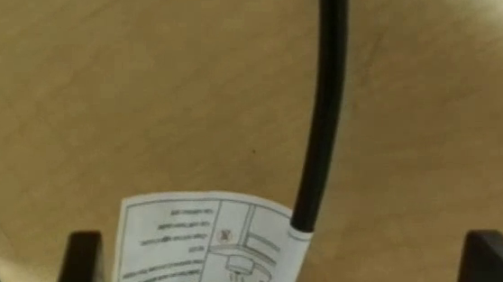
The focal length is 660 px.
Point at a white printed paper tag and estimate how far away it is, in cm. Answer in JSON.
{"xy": [199, 238], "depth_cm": 24.2}
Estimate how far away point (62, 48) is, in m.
0.240
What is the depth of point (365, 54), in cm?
21.1
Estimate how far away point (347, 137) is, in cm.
22.0
